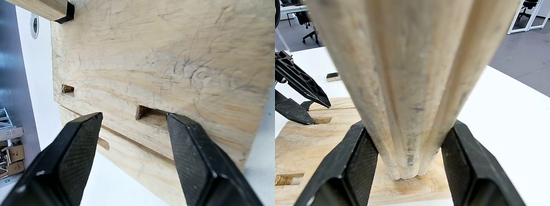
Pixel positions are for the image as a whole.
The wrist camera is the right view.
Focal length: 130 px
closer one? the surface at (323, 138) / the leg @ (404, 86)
The leg @ (404, 86)
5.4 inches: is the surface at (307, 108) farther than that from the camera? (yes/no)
Yes
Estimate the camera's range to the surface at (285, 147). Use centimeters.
~16.3 centimeters
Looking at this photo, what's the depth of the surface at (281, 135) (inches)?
~7.0 inches
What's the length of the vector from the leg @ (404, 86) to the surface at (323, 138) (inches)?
~6.7 inches
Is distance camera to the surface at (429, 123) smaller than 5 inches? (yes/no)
Yes
